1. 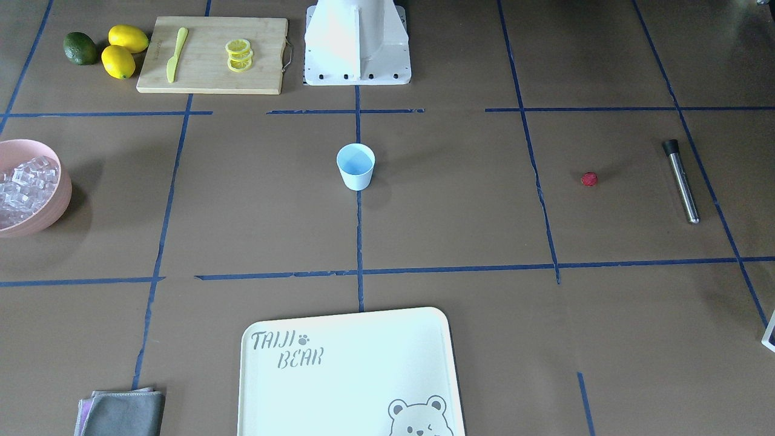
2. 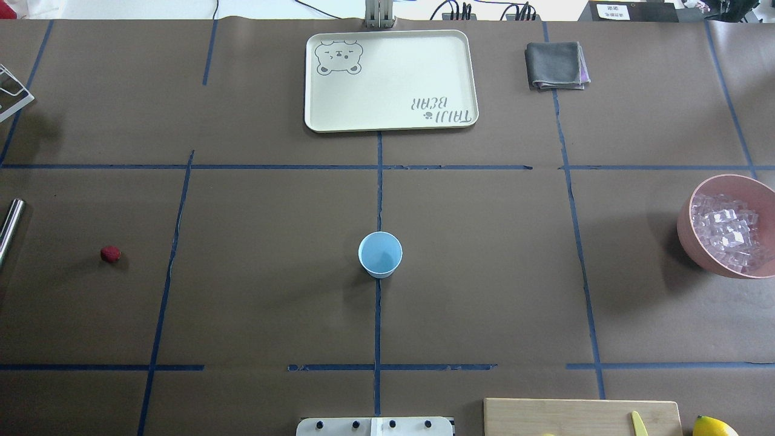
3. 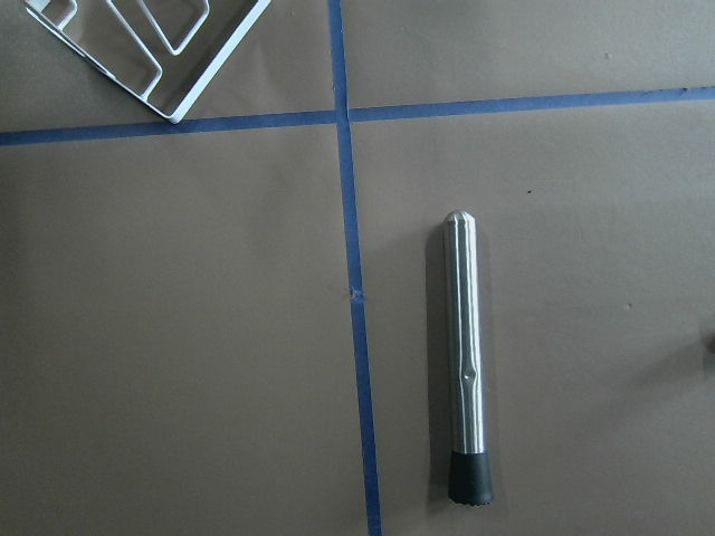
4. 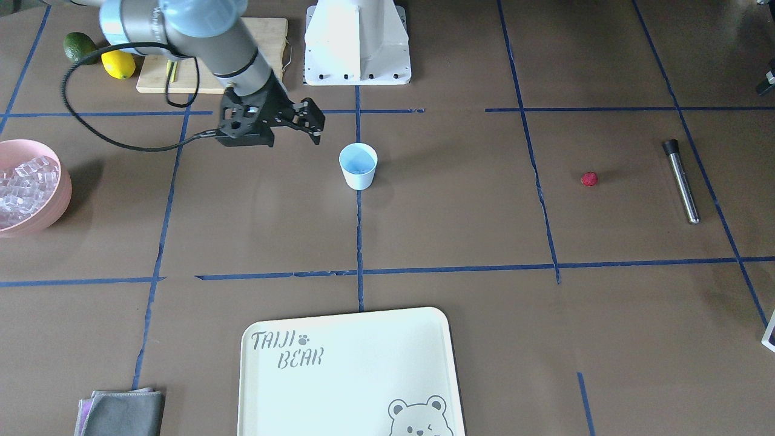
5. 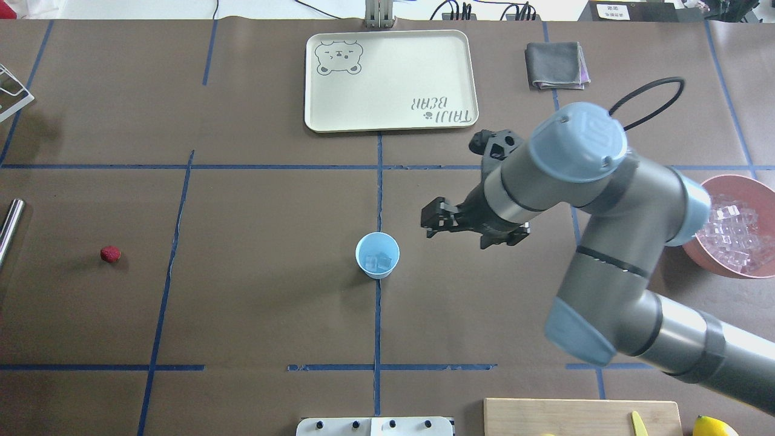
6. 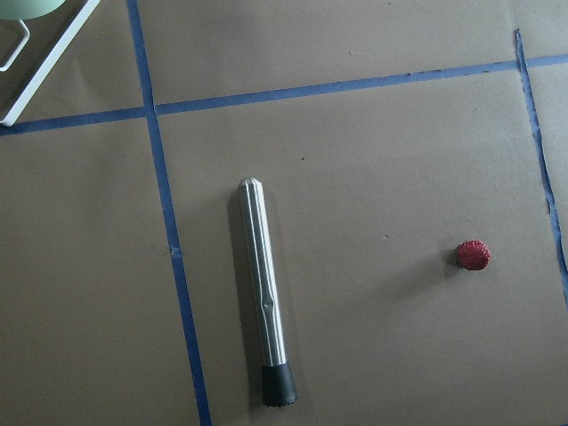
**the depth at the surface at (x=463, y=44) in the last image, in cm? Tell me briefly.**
About 44.8 cm from the camera.

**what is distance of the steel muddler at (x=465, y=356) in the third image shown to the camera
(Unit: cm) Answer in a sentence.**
I'd say 37.3 cm.

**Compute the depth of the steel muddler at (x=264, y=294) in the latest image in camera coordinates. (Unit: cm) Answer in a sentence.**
The camera is 38.0 cm from the steel muddler at (x=264, y=294) in the latest image.

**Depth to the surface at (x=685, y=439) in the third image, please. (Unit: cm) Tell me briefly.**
39.4 cm.

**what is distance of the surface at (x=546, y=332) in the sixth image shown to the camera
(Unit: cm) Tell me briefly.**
Looks like 43.8 cm.

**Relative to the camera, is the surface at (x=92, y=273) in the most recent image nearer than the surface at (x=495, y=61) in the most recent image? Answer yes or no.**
yes

